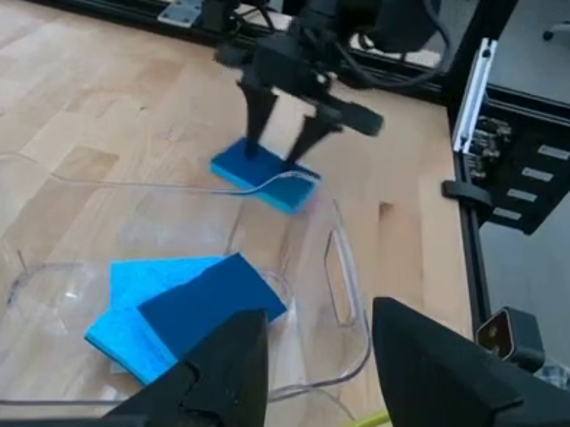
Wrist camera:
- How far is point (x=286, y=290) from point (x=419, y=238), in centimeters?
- ~16.3 cm
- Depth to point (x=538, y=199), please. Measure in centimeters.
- ~75.6 cm
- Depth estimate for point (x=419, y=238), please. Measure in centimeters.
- ~48.6 cm
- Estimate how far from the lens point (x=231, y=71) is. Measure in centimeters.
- ~65.1 cm
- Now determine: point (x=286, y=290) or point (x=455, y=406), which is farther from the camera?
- Point (x=286, y=290)
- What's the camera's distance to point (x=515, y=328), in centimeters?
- ~36.0 cm
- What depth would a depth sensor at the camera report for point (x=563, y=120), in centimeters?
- ~68.8 cm
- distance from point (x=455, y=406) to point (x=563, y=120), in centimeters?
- ~74.5 cm
